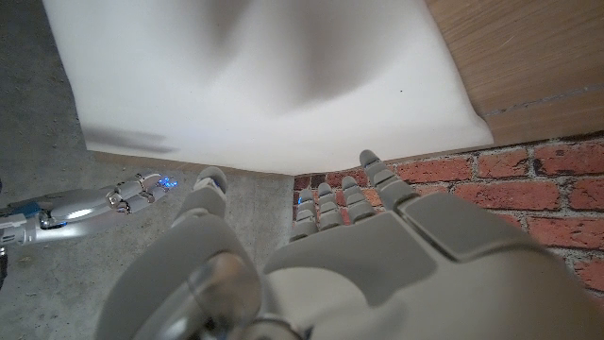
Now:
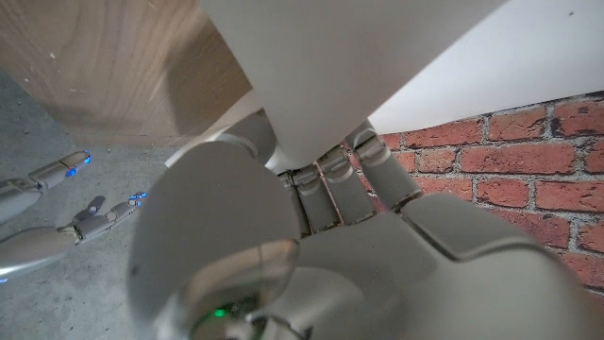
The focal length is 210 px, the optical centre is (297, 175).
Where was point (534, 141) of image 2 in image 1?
[521, 179]
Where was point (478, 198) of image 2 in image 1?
hidden
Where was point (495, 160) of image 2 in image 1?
[487, 196]
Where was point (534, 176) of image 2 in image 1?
[525, 212]
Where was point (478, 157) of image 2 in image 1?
[471, 193]
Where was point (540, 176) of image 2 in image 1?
[530, 212]
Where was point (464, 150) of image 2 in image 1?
[457, 186]
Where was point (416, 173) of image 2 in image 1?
hidden
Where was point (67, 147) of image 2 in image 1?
[87, 163]
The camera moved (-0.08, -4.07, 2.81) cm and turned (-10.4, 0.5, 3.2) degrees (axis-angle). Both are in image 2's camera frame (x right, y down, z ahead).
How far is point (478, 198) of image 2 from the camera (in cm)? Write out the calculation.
In image 1: hidden, so can't triangulate
Depth ≈ 51.9 cm
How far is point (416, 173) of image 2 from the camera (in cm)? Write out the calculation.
In image 1: hidden, so can't triangulate
Depth ≈ 61.8 cm
